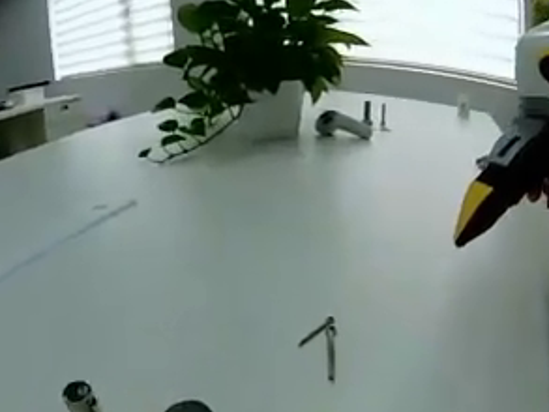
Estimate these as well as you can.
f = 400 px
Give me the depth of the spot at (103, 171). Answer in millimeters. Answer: 666
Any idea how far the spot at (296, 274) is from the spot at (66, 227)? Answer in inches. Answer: 11.4
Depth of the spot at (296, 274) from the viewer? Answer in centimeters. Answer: 34.4
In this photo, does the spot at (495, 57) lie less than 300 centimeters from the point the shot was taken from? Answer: yes
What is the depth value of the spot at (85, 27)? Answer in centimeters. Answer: 318.7
